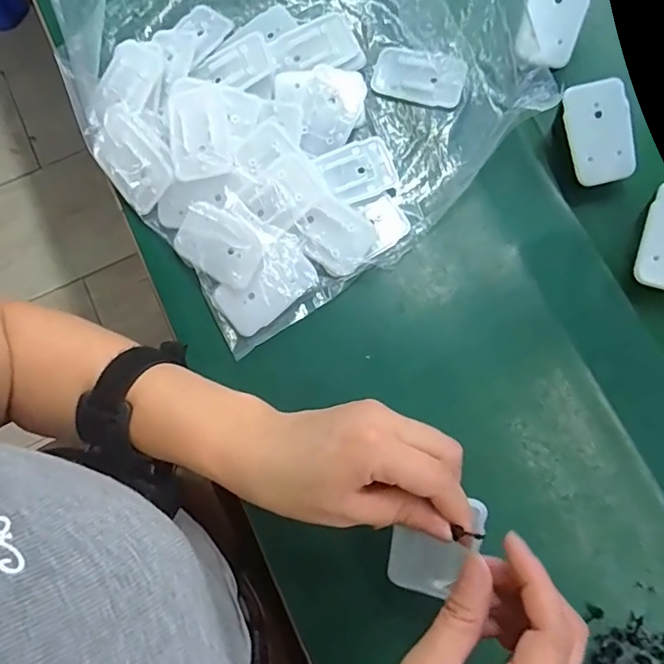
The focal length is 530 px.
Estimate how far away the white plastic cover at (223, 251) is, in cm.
37.7
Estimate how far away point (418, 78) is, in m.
0.409
